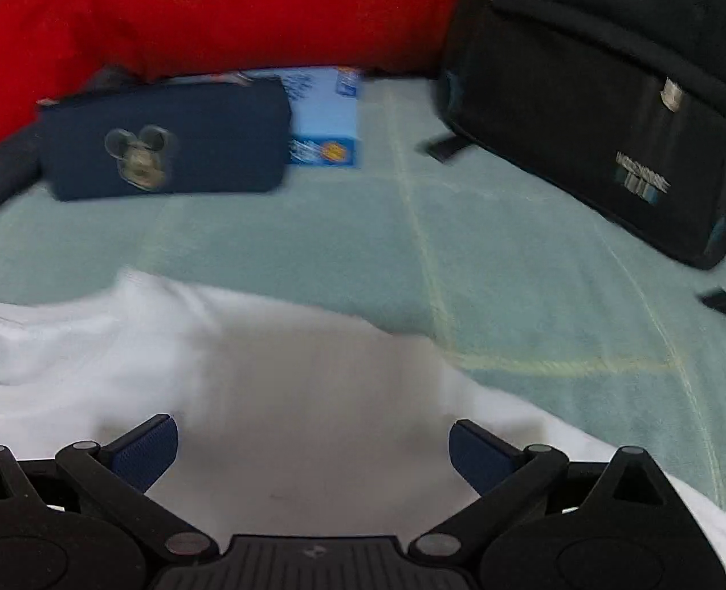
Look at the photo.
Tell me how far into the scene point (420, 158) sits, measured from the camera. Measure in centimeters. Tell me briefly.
From the lens, point (420, 158) is about 31.5 cm away.

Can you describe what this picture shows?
A two-fingered gripper is above white fabric on a pale green, yellow-lined cloth surface, with a dark blue pouch bearing a mouse-eared emblem, a light blue printed item, a black bag and something red beyond it.

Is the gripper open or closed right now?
It's open.

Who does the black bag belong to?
I can't tell from the photo who owns it.

